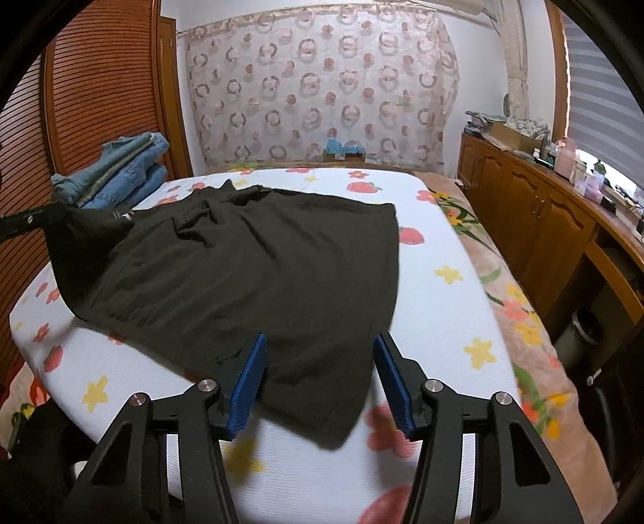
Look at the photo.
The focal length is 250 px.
Question: Camera-to-spot at x=242, y=137 range?
Answer: About 1.83 m

Question: How much distance lies between the spot at x=441, y=165 and the spot at x=126, y=148, point to point?
Answer: About 2.07 m

Question: how far away is the spot at x=269, y=244 from the camera in this shot
Answer: About 0.23 m

Question: The spot at x=360, y=64 closer than the spot at x=441, y=165?
Answer: Yes

